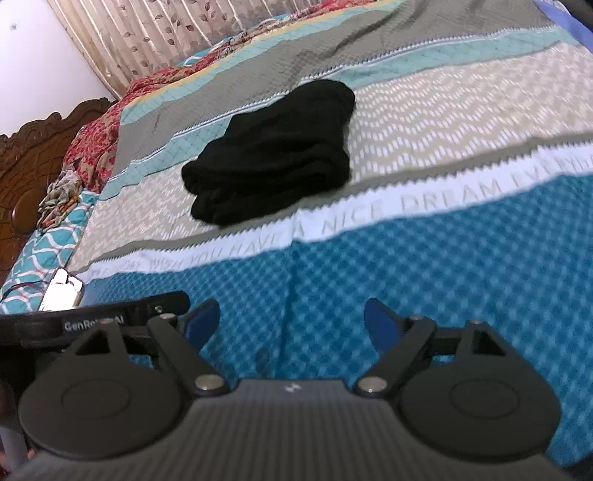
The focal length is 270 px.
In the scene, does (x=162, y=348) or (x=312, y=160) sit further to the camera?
(x=312, y=160)

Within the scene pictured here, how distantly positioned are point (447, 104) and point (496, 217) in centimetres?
18.1

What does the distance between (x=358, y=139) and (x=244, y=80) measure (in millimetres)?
410

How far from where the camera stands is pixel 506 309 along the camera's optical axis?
0.12 m

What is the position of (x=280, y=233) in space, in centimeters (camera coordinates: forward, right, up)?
(25.9, -0.9, 0.0)

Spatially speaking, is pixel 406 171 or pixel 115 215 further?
pixel 115 215

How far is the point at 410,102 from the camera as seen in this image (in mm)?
301

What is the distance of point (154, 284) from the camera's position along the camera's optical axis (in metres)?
0.31

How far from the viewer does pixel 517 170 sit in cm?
16.7

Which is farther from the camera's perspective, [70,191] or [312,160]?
[70,191]

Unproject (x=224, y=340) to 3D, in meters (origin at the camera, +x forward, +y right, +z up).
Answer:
(0.208, -0.054, -0.089)

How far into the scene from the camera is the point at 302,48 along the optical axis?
500 mm

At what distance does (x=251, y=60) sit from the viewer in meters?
0.59

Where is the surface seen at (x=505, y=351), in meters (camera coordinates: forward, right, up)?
(0.058, 0.065, -0.036)

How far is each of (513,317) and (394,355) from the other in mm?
118

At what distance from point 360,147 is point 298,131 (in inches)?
2.82

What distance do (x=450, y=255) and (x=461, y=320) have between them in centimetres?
4.8

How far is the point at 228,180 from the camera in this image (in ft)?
0.97

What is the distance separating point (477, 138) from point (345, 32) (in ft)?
1.42

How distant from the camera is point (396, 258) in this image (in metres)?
0.18

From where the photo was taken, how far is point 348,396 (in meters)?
0.05

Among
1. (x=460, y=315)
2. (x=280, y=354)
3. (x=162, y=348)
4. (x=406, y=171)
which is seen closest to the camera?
(x=162, y=348)

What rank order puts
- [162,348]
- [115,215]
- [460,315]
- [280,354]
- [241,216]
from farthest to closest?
[115,215] → [241,216] → [280,354] → [460,315] → [162,348]
